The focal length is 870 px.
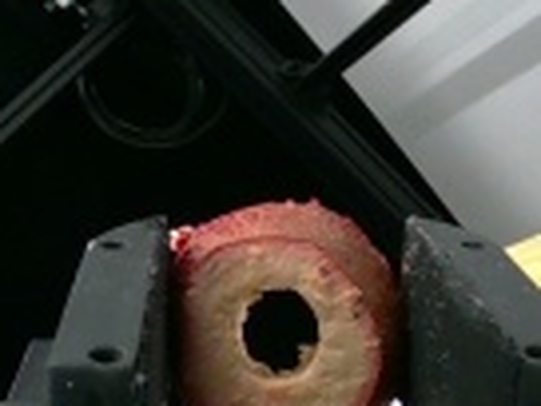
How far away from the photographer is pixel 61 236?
4.500 ft

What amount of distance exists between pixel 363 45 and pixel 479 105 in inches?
15.55

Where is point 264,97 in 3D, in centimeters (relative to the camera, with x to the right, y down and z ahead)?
(-1.3, -18.0, 149.3)

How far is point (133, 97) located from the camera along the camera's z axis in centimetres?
151.4

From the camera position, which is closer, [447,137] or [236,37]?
[236,37]

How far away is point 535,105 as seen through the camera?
64.02 inches

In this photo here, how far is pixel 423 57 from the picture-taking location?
1.69m

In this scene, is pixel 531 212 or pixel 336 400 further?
pixel 531 212

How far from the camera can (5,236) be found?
52.04 inches

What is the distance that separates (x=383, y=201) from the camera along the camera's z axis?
5.046ft

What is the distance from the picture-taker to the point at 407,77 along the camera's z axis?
1.73 metres

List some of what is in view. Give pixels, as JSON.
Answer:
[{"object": "cored slice", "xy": [284, 332]}]

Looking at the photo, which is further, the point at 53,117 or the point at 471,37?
the point at 471,37

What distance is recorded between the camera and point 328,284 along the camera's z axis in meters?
0.09

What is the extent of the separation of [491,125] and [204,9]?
1.998 ft

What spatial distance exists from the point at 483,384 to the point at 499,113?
5.427ft

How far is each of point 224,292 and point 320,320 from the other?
0.033ft

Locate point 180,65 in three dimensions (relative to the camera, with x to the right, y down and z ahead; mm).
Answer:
(-163, -246, 1561)
